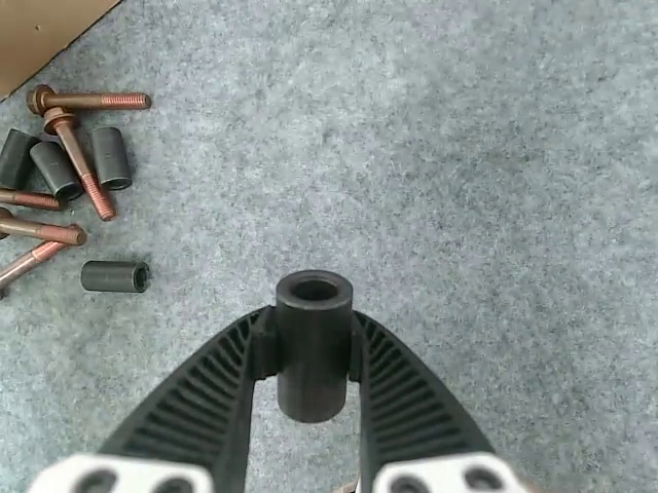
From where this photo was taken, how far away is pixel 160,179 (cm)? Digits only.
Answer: 28
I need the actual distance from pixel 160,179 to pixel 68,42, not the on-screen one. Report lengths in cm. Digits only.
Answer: 11
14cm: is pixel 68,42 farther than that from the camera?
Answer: yes
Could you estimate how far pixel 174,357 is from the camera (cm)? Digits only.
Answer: 27
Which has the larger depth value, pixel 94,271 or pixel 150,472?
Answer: pixel 94,271
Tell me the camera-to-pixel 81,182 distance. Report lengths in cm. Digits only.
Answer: 28
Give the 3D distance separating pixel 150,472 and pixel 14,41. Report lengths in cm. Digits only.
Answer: 30
